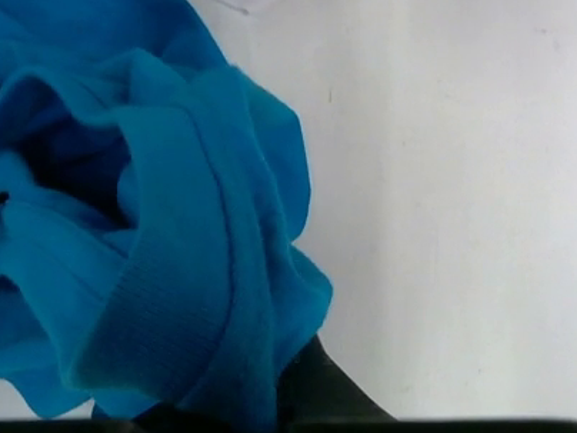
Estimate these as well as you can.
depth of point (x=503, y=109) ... 45.4 centimetres.
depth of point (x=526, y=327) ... 42.9 centimetres.
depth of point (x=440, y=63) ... 43.3 centimetres.
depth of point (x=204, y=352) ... 8.5 centimetres.
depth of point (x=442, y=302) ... 39.8 centimetres.
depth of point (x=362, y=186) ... 38.6 centimetres.
